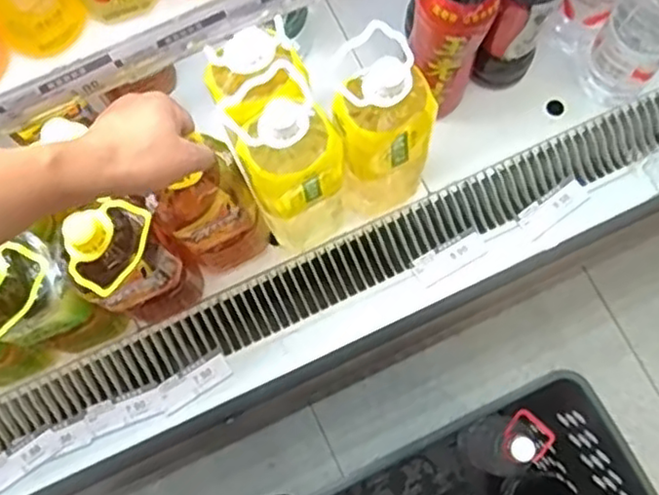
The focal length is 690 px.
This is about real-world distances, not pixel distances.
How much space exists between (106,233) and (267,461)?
2.883 feet

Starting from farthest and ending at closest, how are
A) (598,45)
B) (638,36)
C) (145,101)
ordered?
(598,45) > (638,36) > (145,101)

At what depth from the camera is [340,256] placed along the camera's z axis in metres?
0.94

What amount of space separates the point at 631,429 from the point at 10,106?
4.273 ft

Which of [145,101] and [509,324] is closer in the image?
[145,101]

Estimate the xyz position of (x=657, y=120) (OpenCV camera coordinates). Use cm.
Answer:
(47.1, -18.3, 98.5)

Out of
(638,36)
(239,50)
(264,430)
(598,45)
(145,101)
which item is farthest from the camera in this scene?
(264,430)

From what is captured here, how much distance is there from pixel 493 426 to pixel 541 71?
22.09 inches

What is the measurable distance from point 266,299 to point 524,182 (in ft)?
1.31

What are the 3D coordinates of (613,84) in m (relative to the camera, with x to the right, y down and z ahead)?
(0.418, -0.240, 1.008)

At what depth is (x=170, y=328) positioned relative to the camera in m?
0.93

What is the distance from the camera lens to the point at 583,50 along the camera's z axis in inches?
39.81

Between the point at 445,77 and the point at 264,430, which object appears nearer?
the point at 445,77

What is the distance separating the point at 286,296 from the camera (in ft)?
3.07

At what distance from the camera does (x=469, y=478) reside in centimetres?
127.9

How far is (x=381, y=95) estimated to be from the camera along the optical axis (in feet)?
2.17

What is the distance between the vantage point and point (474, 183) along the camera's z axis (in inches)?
37.97

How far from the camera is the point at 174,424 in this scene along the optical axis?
91.4cm

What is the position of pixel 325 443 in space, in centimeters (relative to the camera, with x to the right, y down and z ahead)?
(-0.9, 39.8, 138.8)

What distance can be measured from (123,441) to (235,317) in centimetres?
22.1

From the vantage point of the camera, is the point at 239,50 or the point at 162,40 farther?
the point at 239,50

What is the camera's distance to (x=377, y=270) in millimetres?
947

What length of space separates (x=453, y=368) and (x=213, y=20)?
3.312ft
